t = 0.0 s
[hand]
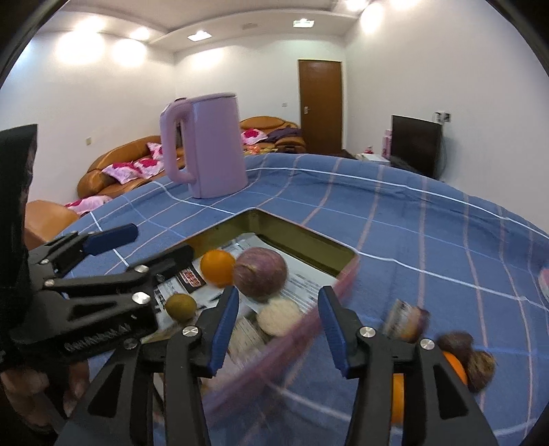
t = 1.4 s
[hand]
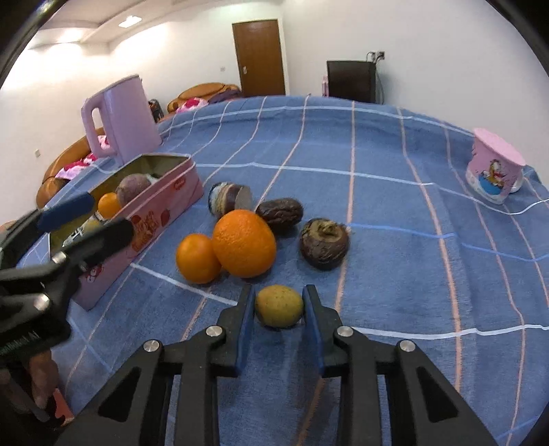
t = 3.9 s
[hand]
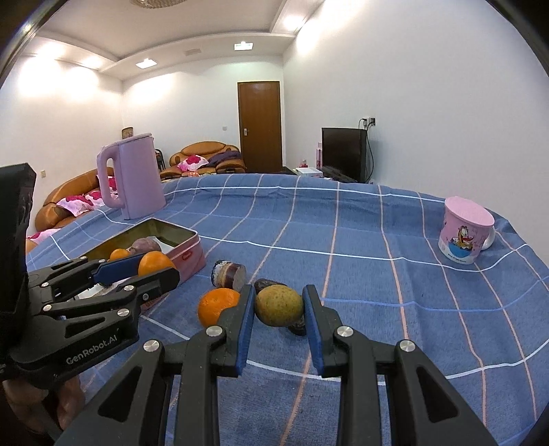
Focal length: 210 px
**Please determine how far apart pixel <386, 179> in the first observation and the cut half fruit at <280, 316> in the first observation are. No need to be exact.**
Approximately 32cm.

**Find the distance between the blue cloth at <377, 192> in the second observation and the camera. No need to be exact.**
That's 20cm.

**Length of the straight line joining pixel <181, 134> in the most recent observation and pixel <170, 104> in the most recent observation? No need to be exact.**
About 75cm apart.

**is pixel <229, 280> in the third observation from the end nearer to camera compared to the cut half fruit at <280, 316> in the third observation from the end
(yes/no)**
No

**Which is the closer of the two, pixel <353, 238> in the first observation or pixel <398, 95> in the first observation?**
Pixel <353, 238> in the first observation, by the look of it.

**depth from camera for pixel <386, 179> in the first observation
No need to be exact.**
Estimated at 33cm.

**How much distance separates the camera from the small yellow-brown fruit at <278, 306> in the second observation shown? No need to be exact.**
I'd say 10cm.

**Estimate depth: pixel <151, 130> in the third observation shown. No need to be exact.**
Depth: 341cm.

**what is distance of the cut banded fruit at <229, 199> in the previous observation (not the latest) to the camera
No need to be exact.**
Around 17cm.

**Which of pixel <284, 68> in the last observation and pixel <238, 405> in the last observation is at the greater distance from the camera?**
Pixel <284, 68> in the last observation is farther.

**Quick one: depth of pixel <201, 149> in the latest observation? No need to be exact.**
It's roughly 355cm from the lens.

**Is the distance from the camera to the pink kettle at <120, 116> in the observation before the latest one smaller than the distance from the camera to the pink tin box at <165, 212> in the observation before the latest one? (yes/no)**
No

